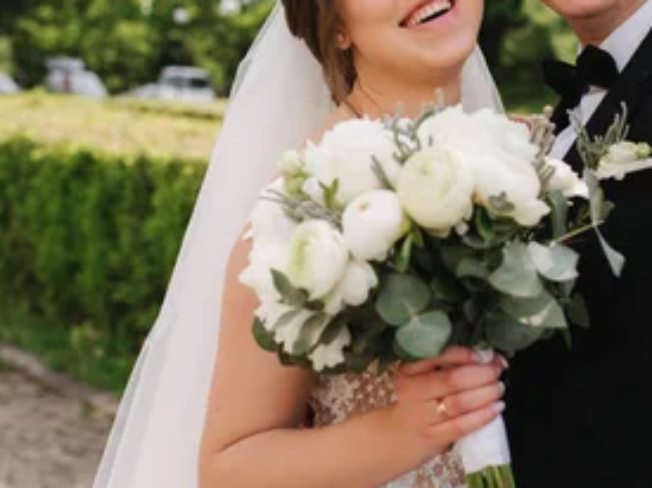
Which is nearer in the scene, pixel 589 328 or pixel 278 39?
pixel 589 328

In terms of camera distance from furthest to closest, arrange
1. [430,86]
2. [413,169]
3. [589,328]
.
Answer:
[430,86]
[589,328]
[413,169]

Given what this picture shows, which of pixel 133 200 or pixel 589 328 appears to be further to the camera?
pixel 133 200

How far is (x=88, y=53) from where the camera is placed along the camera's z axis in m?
58.5

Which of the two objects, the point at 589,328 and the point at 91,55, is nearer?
the point at 589,328

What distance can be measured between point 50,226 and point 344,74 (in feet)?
23.9

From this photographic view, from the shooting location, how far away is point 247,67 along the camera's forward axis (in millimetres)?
2986

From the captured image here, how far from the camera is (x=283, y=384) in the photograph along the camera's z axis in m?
2.22

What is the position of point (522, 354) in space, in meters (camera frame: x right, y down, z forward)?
(0.36, 0.20, 2.08)

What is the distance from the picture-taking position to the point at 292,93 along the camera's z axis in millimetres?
2823

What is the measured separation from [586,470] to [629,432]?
110 millimetres

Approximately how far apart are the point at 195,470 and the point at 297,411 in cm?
65

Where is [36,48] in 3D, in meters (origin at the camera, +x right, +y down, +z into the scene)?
(-15.60, -10.63, 62.14)

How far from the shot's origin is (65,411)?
8.15 meters

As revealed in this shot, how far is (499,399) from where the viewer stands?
1.93m

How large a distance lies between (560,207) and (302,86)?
122 cm

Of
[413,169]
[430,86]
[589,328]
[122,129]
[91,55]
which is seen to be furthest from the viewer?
[91,55]

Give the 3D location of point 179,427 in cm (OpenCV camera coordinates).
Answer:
(-36, 45, 286)

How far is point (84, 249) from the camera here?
919 centimetres

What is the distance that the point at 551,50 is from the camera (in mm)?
28259

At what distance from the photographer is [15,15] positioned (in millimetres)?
62425

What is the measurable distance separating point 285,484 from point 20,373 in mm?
7283

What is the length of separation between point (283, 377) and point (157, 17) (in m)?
48.7
